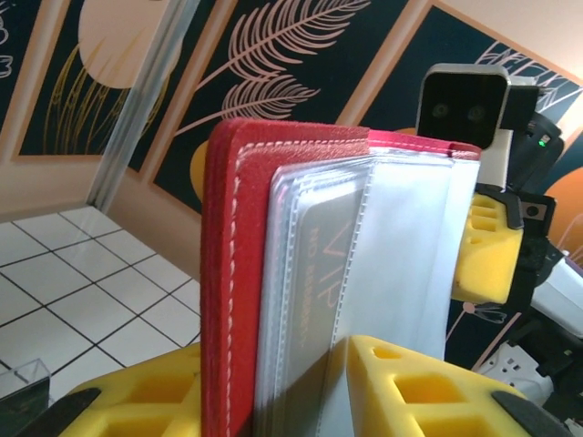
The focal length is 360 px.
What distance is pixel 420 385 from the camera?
72 mm

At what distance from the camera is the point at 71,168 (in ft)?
2.542

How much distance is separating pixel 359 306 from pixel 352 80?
70.2 centimetres

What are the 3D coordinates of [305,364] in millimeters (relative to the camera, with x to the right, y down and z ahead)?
(3, 30, 75)

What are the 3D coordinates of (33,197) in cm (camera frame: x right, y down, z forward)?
(-52.0, -4.8, 72.3)

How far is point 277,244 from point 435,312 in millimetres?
114

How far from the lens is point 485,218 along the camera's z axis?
0.169 m

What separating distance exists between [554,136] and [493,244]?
16.7 centimetres

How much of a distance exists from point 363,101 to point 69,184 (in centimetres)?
66.3

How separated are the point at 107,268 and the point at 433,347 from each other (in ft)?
2.214

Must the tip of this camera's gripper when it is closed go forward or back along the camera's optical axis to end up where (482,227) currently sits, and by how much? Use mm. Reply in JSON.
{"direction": "forward", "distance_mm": 70}

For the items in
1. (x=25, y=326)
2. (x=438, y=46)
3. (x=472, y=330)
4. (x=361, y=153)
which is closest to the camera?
(x=361, y=153)

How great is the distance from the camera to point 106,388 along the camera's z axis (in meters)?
0.065

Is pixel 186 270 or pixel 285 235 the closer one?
pixel 285 235

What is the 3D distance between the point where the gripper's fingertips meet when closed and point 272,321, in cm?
3.7

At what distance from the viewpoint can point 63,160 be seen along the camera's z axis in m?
0.740

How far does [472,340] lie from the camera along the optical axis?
75.5 cm

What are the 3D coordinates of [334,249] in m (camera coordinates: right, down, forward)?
(0.010, 0.006, 0.078)

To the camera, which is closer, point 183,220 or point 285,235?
point 285,235

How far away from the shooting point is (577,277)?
370 mm

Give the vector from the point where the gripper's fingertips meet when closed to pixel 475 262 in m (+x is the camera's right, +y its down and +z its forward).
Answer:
(0.075, -0.017, 0.053)

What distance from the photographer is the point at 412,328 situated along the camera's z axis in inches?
5.30

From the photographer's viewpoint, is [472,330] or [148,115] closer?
[472,330]

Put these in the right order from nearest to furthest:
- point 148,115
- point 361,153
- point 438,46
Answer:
point 361,153
point 438,46
point 148,115

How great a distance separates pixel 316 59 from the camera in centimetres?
72.7

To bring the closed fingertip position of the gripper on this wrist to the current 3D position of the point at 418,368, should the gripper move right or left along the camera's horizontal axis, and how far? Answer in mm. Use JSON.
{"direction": "right", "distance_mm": 25}

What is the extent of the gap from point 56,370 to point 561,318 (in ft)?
2.015
